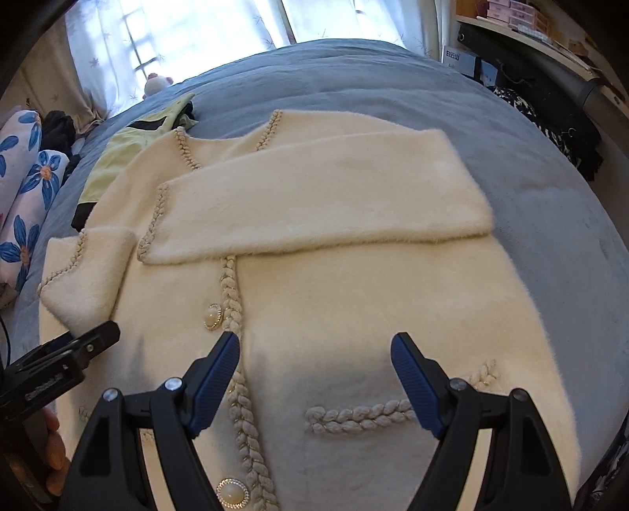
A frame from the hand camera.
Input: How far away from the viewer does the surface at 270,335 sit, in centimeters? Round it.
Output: 17 cm.
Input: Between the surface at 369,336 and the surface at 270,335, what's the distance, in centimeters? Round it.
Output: 7 cm.
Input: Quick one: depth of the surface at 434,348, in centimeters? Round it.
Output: 15 cm.
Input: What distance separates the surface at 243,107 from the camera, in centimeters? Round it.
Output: 40 cm.
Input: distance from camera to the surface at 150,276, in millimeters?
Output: 208 mm.
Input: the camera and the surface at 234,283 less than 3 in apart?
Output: No.
